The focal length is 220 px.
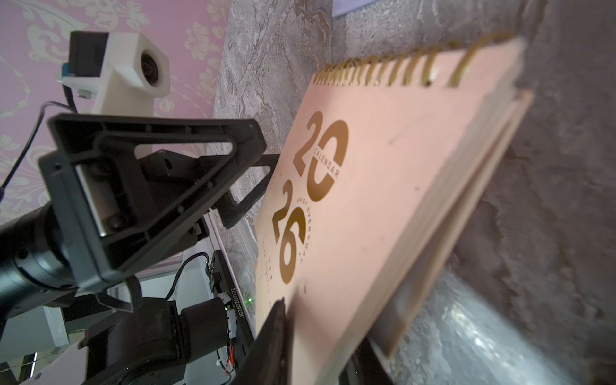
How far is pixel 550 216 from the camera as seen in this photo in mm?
85

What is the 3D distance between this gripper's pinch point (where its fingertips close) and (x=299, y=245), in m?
0.028

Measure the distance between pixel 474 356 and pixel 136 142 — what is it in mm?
185

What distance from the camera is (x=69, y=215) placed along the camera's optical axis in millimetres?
84

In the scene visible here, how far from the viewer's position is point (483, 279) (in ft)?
0.331

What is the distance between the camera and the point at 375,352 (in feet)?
0.219

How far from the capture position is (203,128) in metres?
0.101

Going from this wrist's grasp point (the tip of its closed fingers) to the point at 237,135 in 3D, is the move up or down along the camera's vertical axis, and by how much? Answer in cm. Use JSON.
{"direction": "up", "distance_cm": 7.4}

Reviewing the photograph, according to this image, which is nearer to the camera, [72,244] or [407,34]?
[72,244]

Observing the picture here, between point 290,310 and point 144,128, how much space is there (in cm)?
9.8

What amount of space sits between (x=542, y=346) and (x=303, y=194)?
0.384 ft

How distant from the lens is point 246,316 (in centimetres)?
30.1

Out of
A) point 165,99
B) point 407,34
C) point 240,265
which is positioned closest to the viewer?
point 407,34

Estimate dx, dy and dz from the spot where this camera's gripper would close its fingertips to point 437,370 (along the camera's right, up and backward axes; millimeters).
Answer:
(69, -41, -21)

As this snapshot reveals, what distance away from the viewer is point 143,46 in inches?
5.72

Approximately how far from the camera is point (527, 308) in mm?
90

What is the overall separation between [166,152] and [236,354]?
299mm

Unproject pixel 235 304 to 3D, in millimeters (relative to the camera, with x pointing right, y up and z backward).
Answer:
(-105, -158, -315)

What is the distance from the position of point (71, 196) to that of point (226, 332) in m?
0.287

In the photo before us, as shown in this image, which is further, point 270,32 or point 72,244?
point 270,32

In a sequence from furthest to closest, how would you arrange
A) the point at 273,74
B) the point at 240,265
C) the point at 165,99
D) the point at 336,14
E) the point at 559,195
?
the point at 165,99
the point at 240,265
the point at 273,74
the point at 336,14
the point at 559,195

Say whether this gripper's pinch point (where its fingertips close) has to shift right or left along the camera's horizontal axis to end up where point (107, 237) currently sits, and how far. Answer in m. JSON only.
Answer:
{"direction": "left", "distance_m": 0.078}

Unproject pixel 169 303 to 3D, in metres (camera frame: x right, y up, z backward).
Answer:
(-0.190, -0.146, -0.296)

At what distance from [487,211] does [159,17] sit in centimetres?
46.5

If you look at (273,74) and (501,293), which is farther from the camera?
(273,74)

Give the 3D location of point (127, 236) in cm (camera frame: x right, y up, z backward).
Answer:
(-7.2, -1.8, -8.6)

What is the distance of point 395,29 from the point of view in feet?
0.429
